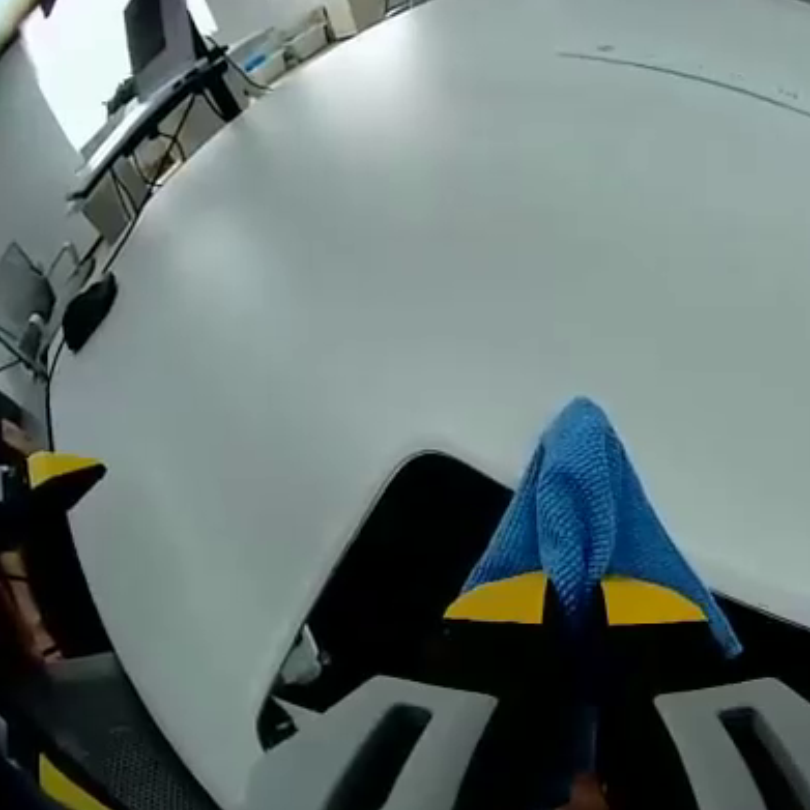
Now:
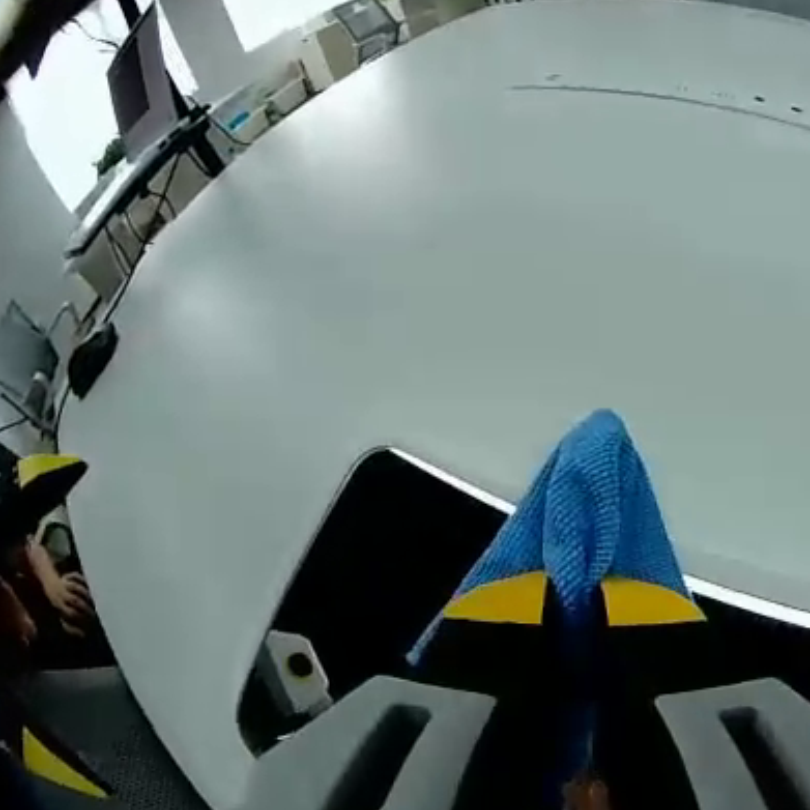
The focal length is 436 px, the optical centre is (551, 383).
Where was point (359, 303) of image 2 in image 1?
[389, 276]
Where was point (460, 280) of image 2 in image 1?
[503, 261]
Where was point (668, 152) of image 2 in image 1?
[717, 144]
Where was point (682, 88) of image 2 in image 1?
[727, 76]
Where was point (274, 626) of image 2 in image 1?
[303, 633]
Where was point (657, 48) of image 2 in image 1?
[699, 30]
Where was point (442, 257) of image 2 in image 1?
[482, 234]
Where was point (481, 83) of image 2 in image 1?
[516, 48]
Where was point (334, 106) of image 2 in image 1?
[358, 60]
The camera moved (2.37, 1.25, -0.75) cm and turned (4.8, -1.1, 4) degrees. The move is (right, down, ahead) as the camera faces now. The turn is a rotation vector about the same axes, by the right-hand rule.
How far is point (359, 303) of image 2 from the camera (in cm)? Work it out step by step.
Match in image 1: (389, 276)
Lens distortion: too large to triangulate
Depth ≈ 21.8 cm
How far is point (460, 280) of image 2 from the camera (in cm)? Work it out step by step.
Match in image 1: (503, 261)
Lens distortion: small
With the camera's turn undone = (503, 261) rotated by (-4.8, 1.1, -4) degrees = (505, 303)
Disparity in x = 505 - 460 = 45 px
Pixels from centre = 505 - 551 = -46 px
Depth = (focal length * move right - pixels from centre * move ahead) / disparity = (436 * 2.37 - (-46) * (-0.75)) / 45 = (1033.32 - 34.5) / 45 = 998.82 / 45 = 22.2 cm
